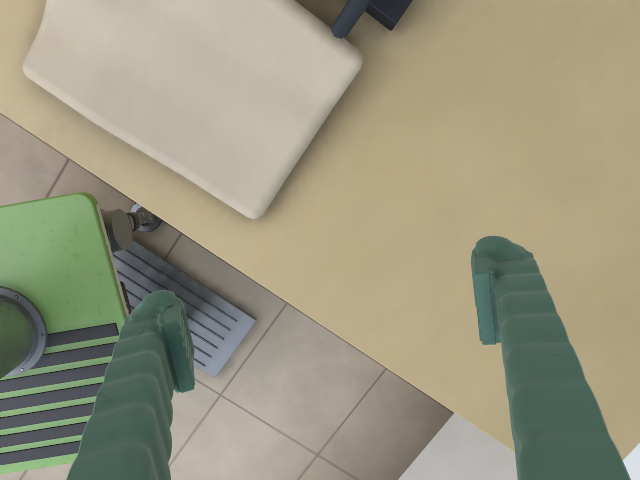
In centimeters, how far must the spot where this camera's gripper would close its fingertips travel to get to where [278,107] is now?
30.5

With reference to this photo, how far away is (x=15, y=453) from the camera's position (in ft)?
3.297

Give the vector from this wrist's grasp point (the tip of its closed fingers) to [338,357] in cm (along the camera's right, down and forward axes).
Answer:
(5.7, 36.0, 129.2)

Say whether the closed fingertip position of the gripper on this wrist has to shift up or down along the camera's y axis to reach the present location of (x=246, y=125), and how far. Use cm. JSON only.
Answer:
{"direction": "up", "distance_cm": 15.3}

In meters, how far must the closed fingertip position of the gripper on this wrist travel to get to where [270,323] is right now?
1.300

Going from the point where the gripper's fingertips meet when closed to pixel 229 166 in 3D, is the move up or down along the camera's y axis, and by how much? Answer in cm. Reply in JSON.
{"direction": "up", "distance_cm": 11.1}

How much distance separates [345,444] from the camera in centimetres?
158.9

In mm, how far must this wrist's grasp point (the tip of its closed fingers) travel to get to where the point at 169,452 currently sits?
107

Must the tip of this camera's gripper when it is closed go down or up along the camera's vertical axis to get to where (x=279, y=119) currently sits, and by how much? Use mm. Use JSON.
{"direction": "up", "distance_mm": 158}

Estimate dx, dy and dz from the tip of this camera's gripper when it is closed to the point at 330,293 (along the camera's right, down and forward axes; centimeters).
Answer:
(0.8, 3.4, 32.6)

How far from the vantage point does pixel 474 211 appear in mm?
538

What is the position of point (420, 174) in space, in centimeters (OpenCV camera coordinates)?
(11.6, -7.6, 52.9)

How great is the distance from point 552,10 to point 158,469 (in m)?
0.565

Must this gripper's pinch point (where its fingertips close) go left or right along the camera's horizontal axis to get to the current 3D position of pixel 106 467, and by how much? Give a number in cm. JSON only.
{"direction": "left", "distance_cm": 5.4}

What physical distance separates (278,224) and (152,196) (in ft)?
0.491

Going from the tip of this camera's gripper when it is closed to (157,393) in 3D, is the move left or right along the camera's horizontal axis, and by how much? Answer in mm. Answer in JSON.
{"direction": "left", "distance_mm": 57}

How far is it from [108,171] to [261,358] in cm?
110.4

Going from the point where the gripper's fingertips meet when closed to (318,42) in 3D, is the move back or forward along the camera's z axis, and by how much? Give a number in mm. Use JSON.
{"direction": "forward", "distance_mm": 220}

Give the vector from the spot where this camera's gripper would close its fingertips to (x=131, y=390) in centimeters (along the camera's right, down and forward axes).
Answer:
(-6.3, 1.6, -9.0)

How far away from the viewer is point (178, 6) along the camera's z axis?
0.445 metres
